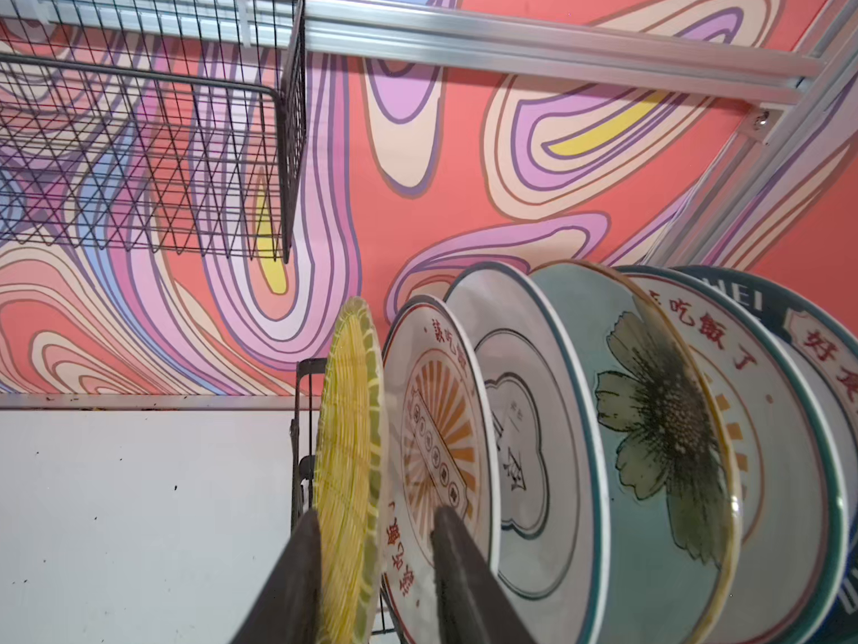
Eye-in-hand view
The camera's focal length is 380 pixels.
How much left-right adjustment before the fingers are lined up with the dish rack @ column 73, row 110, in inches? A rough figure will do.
left 11 in
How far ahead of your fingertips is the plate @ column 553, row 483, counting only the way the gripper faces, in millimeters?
about 63 mm
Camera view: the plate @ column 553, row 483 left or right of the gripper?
right
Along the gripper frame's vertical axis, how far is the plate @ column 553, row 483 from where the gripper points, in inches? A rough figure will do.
down 2 in
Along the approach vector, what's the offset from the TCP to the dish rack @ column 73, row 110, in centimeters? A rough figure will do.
about 31 cm
